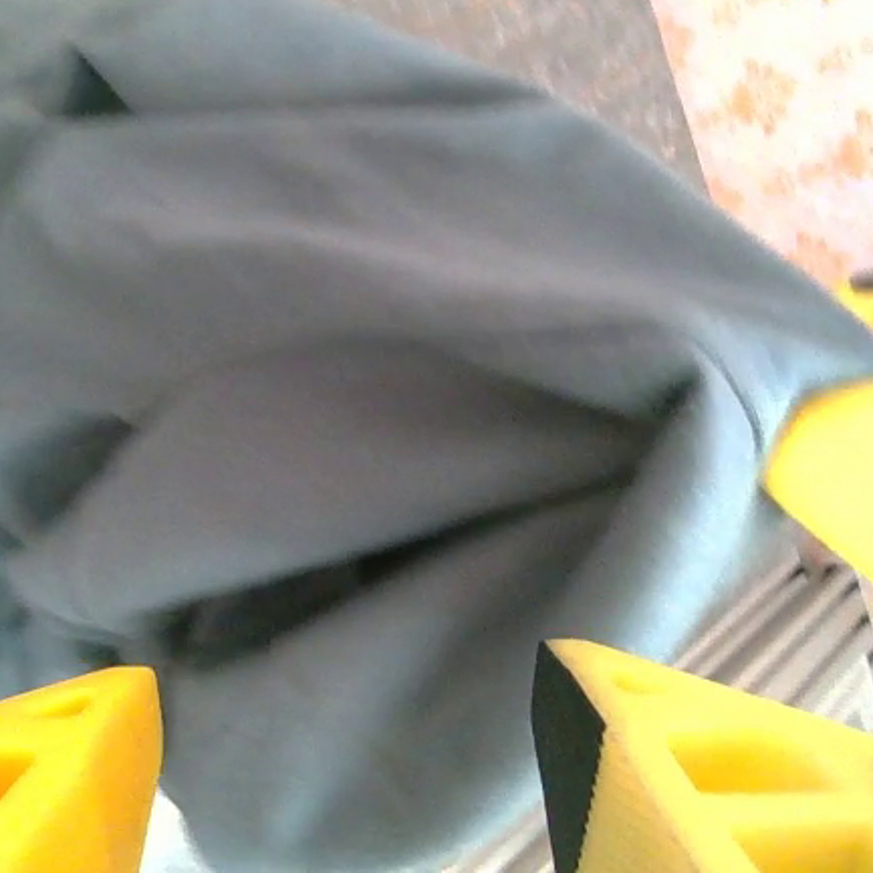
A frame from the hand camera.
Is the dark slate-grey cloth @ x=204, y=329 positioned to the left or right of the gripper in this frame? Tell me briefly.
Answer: Relative to the end effector, the dark slate-grey cloth @ x=204, y=329 falls on the left.
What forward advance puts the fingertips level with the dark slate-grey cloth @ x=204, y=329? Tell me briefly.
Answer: The gripper's remaining advance to be level with the dark slate-grey cloth @ x=204, y=329 is 0.088 meters.
